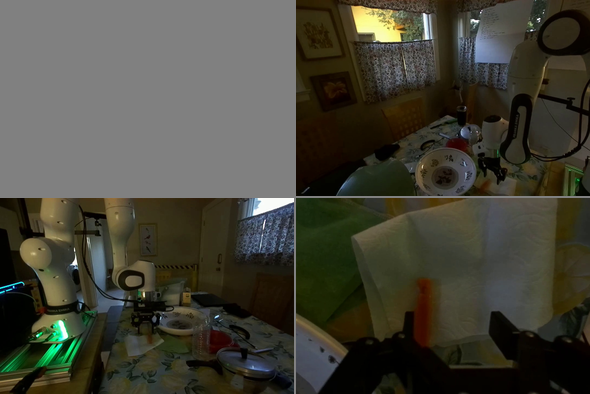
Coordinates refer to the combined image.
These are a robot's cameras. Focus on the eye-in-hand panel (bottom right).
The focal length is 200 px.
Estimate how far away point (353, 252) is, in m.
0.180
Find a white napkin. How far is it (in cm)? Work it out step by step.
Position in the image: (459, 252)
Endpoints: (365, 289), (554, 254)
Size in the image = sqrt((554 - 365)**2 + (289 - 254)**2) = 192 px
True size ~ 17.6 cm
Distance from the camera = focal length * true size / size in the image = 200 * 17.6 / 192 = 18.3 cm
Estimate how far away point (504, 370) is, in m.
0.094
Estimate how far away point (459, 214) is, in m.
0.171
